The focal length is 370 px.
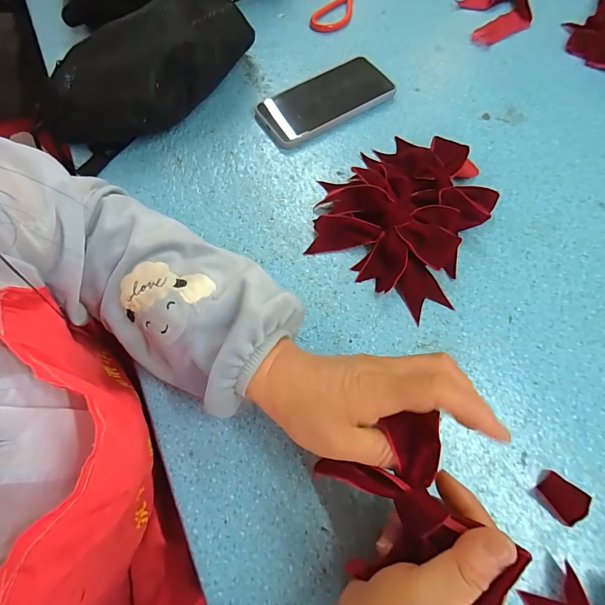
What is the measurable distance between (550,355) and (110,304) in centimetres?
37.0

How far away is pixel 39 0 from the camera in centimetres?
63.5

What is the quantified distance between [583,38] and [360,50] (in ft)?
0.956

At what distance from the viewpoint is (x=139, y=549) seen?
0.316 metres

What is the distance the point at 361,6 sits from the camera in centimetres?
51.7

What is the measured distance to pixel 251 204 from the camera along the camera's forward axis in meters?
0.391

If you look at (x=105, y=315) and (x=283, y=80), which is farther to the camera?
(x=283, y=80)

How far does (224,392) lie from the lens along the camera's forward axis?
0.855 feet

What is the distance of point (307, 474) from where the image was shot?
0.987 feet

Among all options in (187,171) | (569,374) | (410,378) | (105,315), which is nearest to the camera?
(410,378)

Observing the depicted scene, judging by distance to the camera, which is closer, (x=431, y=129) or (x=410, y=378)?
(x=410, y=378)

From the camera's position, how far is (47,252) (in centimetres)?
25.5

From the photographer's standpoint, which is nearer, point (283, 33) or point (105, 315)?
point (105, 315)

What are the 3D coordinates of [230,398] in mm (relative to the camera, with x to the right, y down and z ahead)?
(-53, 69, 271)

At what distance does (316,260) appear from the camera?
1.208 ft

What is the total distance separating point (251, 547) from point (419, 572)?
129mm

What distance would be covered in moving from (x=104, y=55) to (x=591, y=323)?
0.540 meters

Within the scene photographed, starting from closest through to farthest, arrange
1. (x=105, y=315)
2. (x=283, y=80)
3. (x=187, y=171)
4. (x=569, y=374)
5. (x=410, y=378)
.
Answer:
(x=410, y=378) → (x=105, y=315) → (x=569, y=374) → (x=187, y=171) → (x=283, y=80)

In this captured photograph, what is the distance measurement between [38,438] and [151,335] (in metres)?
0.091

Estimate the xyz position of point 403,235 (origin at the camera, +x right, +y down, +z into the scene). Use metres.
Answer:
(0.094, -0.064, 0.348)

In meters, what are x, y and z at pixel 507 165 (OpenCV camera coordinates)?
(0.228, -0.154, 0.413)

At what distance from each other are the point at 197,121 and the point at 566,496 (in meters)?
0.509

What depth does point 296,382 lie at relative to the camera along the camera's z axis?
25.1 centimetres
